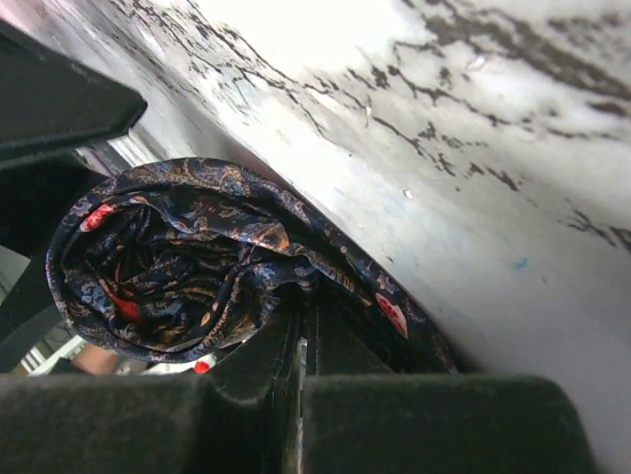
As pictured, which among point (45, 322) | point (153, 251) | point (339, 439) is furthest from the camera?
point (45, 322)

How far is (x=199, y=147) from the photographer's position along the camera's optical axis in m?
0.148

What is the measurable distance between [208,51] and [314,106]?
0.099 feet

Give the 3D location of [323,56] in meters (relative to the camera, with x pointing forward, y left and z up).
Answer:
(0.059, -0.001, 0.024)

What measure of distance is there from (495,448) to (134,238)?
0.114 meters

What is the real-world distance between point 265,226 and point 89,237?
50mm

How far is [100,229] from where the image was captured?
0.394 ft

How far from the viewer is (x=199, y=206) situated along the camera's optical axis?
0.112 metres

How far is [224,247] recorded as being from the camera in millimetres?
125

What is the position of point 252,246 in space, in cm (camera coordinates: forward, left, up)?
(11.8, 1.6, -0.2)

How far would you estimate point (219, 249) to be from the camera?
0.125 metres

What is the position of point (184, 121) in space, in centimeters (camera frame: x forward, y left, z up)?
(13.8, 4.0, 3.5)

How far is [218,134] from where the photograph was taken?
0.120m

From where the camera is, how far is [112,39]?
135mm

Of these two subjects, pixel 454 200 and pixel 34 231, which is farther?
pixel 34 231

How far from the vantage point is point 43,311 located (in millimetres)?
191

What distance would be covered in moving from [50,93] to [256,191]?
5.6 centimetres

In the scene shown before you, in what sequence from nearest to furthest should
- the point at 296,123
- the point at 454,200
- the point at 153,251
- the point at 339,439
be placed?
the point at 339,439
the point at 454,200
the point at 296,123
the point at 153,251

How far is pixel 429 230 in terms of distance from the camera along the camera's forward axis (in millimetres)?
70

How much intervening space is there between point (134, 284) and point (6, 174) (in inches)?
3.78

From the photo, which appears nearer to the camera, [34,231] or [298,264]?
[298,264]

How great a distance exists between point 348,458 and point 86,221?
0.108m

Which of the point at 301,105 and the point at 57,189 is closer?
the point at 301,105
